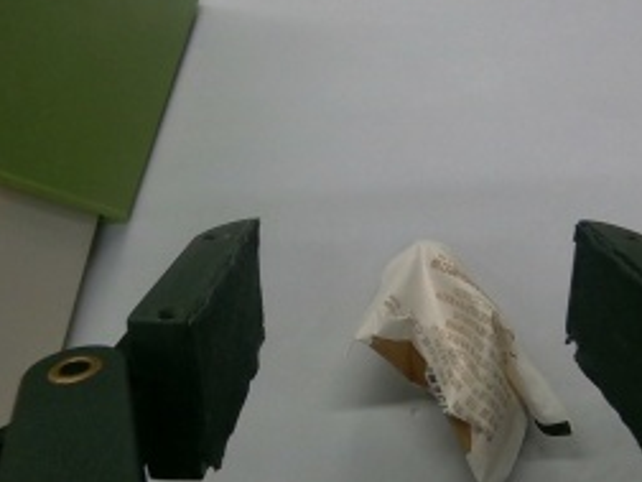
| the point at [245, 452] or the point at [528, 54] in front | point at [245, 452] |
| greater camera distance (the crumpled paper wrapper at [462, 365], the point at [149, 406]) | crumpled paper wrapper at [462, 365] |
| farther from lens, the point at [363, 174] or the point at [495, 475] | point at [363, 174] |
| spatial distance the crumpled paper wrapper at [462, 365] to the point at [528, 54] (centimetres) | 13.2 |
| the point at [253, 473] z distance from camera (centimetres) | 13.6 |
